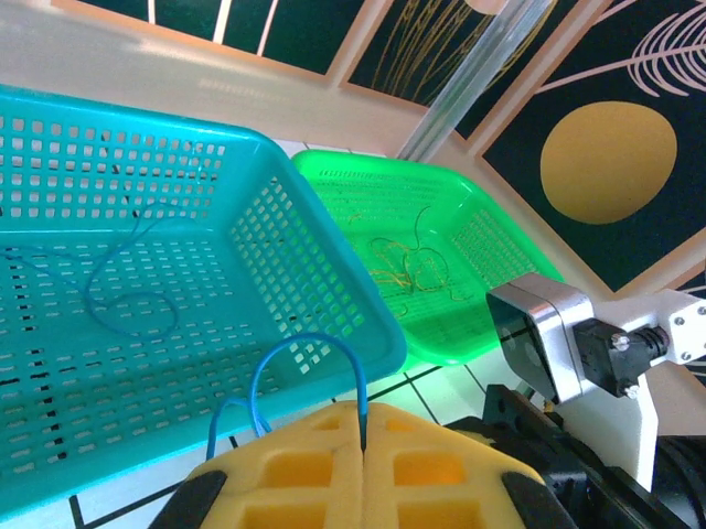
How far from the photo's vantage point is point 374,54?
2.016 ft

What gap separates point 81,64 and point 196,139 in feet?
0.568

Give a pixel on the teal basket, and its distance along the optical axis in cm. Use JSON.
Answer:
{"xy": [364, 321], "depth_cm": 33.2}

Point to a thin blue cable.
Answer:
(361, 390)

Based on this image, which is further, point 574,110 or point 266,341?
point 574,110

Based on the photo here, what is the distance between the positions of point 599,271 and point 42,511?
691 mm

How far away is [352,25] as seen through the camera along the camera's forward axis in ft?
1.836

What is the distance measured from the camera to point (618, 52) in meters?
0.607

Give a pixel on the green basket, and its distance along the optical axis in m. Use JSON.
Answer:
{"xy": [496, 237], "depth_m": 0.643}

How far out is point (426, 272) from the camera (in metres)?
0.600

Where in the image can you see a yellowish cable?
(403, 280)

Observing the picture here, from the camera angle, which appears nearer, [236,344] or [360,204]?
[236,344]

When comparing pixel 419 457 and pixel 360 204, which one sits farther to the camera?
pixel 360 204

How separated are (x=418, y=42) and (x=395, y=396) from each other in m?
0.511

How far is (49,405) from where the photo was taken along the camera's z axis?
266mm

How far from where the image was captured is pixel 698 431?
57.1 cm

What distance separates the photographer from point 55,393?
0.890 ft

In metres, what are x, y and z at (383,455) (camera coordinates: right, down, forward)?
(0.005, 0.030, 0.069)

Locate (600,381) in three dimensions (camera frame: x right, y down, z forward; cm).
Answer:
(8.9, 4.1, 15.5)

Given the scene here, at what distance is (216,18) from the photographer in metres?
0.462

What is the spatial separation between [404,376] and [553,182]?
16.94 inches
